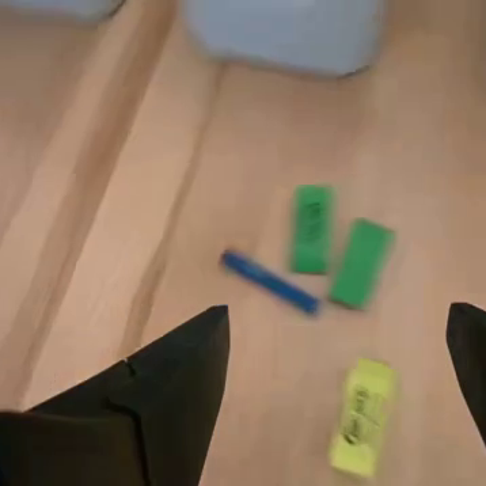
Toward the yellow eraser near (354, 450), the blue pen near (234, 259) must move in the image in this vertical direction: down.
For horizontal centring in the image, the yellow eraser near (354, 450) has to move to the left.
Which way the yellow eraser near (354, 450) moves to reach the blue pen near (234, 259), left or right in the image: left.
